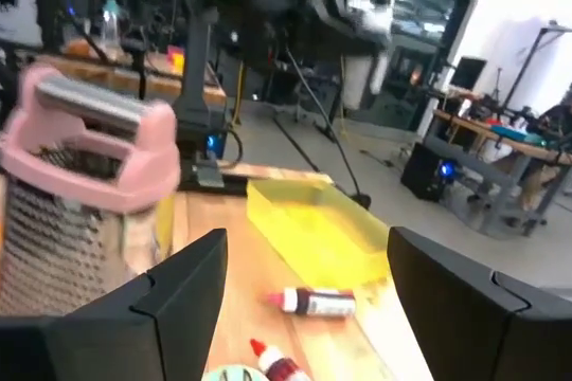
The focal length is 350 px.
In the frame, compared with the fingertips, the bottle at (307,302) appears lower.
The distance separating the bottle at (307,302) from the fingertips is 36 centimetres.
